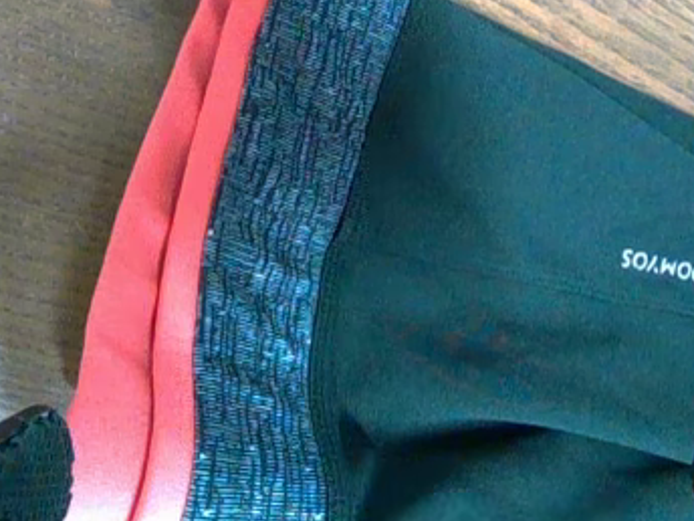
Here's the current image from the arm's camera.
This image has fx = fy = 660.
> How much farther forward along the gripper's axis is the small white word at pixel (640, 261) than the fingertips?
5.6 in
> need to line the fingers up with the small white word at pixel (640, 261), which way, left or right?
right
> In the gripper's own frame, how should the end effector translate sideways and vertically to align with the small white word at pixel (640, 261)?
right 4.0 in / down 2.1 in
